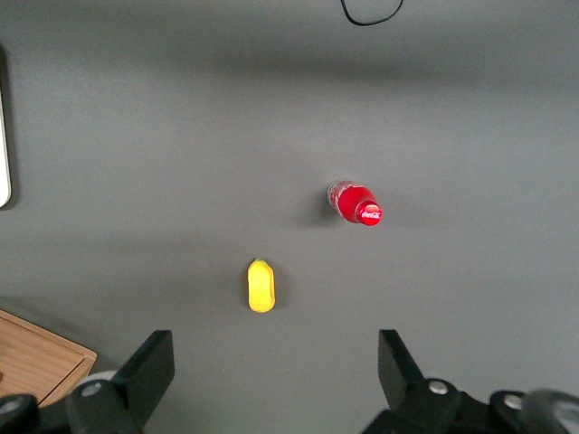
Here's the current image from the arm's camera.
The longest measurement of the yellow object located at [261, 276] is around 8.3 cm.
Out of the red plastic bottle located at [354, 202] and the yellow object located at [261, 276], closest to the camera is the red plastic bottle.
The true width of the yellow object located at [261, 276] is 4.0 cm.
